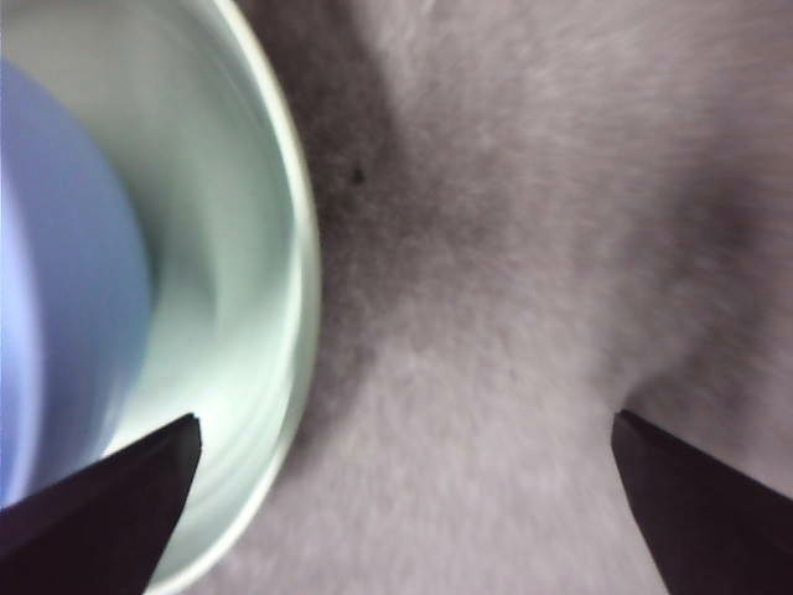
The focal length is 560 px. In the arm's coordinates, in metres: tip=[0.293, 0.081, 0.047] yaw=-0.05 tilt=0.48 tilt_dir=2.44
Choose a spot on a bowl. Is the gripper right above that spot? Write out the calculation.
Bowl: pixel (50, 285)
Going straight down, the gripper lands at: (441, 404)
Error right in the picture ≈ -0.061 m
Error up in the picture ≈ 0.032 m
Picture right, in the arm's axes = (cos(yaw), sin(yaw)) = (cos(-0.05), sin(-0.05)) = (0.999, -0.050)
Picture up, in the arm's axes = (-sin(yaw), cos(yaw)) = (0.050, 0.999)
Move = error right × picture right + error up × picture up = -0.061 × (0.999, -0.050) + 0.032 × (0.050, 0.999) = (-0.059, 0.035) m
Target = tip + move = (0.293, 0.081) + (-0.059, 0.035) = (0.234, 0.116) m
Length of the move = √((-0.059)² + 0.035²) = 0.069 m
Lined up (within 0.02 m)? 0.069 ≥ 0.02, so no
